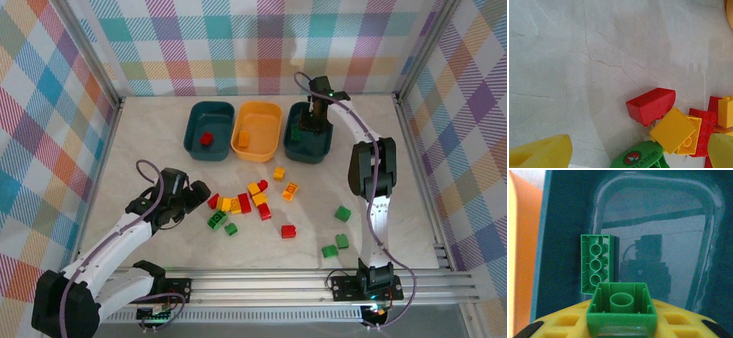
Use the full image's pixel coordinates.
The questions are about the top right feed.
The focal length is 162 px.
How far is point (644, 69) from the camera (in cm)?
19.2
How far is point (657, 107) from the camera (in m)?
0.165
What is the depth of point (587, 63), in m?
0.160
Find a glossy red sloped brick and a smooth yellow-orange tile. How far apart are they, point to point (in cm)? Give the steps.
Glossy red sloped brick: pixel (651, 106), depth ≈ 16.2 cm
Smooth yellow-orange tile: pixel (673, 129), depth ≈ 16.7 cm
Gap in the image plane ≈ 3.5 cm
Depth gap = 16.7 − 16.2 = 0.5 cm
Distance = √(gap in the image plane² + depth gap²) = √(3.5² + 0.5²) = 3.5 cm
